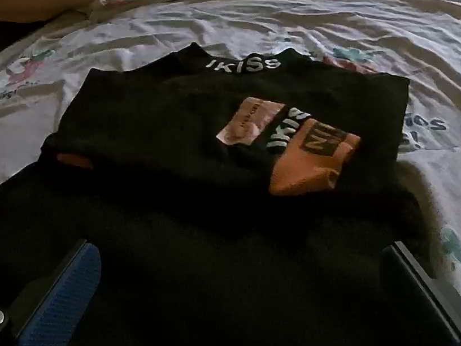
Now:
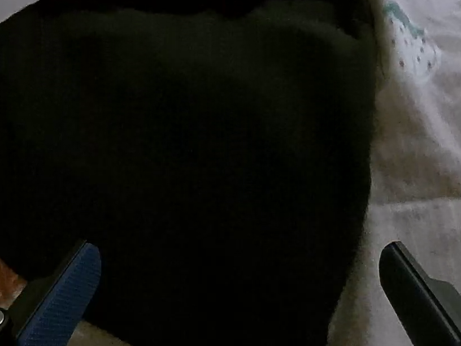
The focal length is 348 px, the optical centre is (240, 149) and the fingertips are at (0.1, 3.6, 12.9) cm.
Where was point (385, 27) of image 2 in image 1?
[440, 258]
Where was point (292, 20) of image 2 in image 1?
[351, 257]
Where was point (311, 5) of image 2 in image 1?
[365, 230]
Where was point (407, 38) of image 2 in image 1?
out of view
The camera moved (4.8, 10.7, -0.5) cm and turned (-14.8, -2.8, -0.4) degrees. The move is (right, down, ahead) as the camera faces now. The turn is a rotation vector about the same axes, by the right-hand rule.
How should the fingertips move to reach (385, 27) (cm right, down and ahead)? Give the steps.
In image 1: (440, 258)
Lens distortion: too large to triangulate
Depth by eye ≈ 19.4 cm
Right of the camera ≈ 9.0 cm
Down from the camera ≈ -7.6 cm
Offset = (right, down, depth) - fingertips = (9.0, -7.6, 19.4) - (0.1, 3.6, 12.9) = (8.9, -11.2, 6.5) cm
Between the fingers? no
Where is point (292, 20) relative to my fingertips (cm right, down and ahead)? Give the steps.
In image 1: (351, 257)
Lens distortion: too large to triangulate
Depth by eye ≈ 22.9 cm
Right of the camera ≈ 3.7 cm
Down from the camera ≈ -9.0 cm
Offset = (right, down, depth) - fingertips = (3.7, -9.0, 22.9) - (0.1, 3.6, 12.9) = (3.6, -12.6, 10.0) cm
Between the fingers? no
